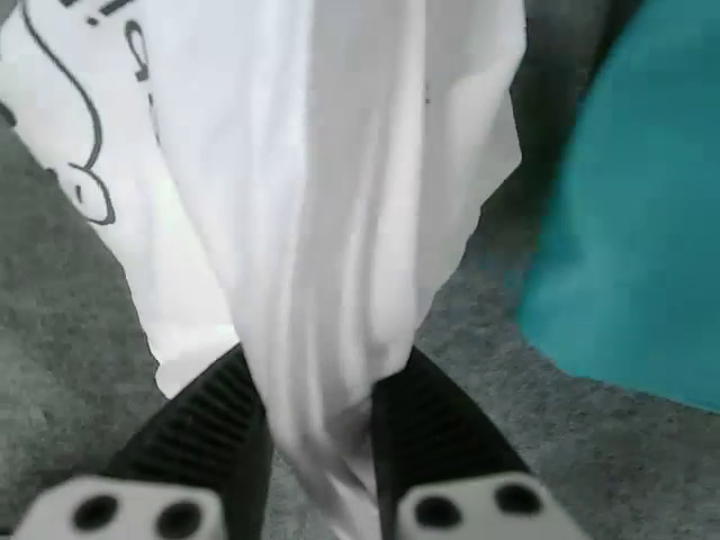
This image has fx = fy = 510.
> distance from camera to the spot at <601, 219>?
Roughly 15.9 centimetres.
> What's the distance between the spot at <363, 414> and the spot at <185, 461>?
Roughly 4.1 centimetres.
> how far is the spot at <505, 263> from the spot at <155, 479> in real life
Roughly 15.9 centimetres.
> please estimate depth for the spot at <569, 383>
Roughly 22.9 centimetres.
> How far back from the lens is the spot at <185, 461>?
Roughly 8.4 centimetres.
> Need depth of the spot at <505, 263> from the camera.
Roughly 20.5 centimetres.
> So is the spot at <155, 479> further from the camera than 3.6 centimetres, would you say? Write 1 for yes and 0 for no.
1
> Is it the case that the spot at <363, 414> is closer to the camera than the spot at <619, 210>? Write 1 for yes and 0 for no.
1
